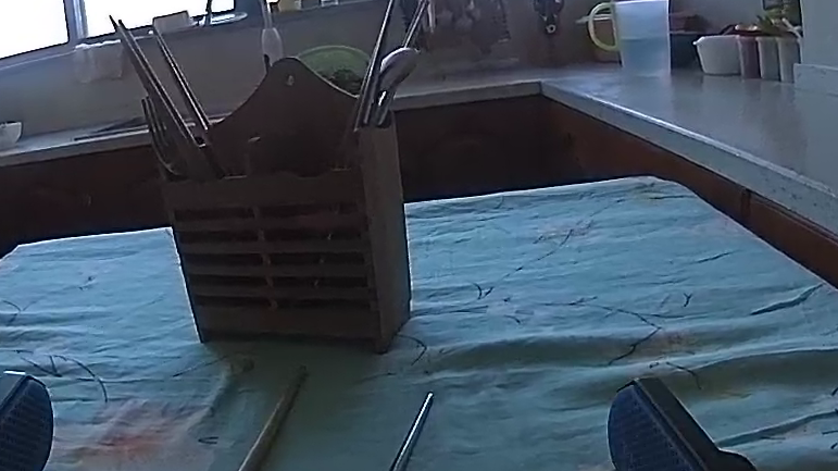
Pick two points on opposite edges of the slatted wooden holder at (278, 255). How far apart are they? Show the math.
True size: about 15.2 cm
Edges: (186, 285), (404, 231)
Size in the image = sqrt((404 - 186)^2 + (285 - 231)^2) = 225 px
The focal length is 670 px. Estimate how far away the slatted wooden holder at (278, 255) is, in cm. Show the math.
Depth = focal length * true size / size in the image = 670 * 15.2 / 225 = 45.3 cm
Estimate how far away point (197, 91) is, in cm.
200.5
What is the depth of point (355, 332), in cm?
40.8
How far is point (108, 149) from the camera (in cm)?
153.7
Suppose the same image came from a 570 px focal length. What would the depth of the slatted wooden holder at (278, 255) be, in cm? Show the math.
Depth = focal length * true size / size in the image = 570 * 15.2 / 225 = 38.5 cm
